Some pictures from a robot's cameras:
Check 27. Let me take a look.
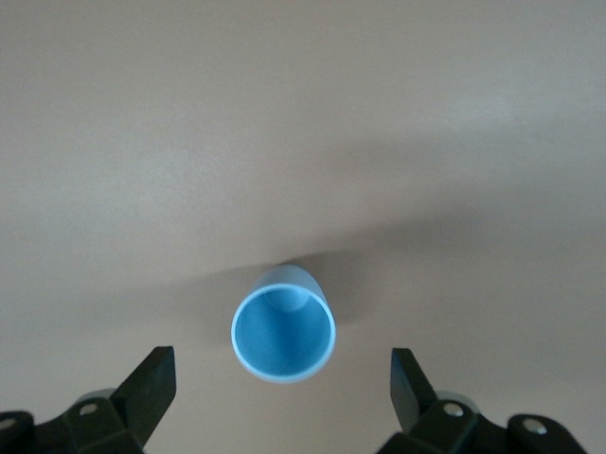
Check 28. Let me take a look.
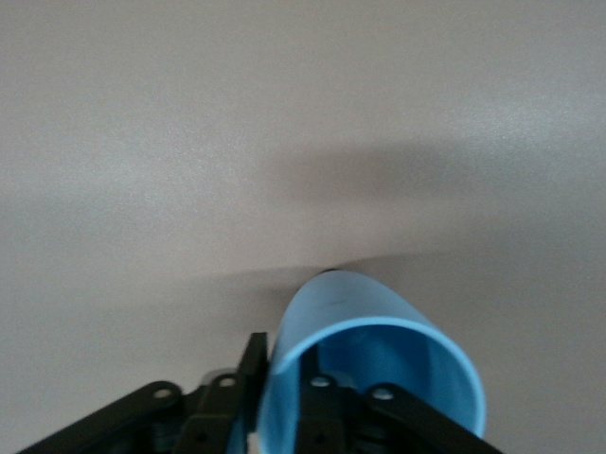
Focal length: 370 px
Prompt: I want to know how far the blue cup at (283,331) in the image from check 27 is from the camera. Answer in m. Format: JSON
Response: {"answer_m": 0.340}

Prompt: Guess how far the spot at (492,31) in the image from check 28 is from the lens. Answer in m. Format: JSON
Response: {"answer_m": 0.191}

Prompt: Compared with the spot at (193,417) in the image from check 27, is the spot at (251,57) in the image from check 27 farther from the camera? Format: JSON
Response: {"answer": false}

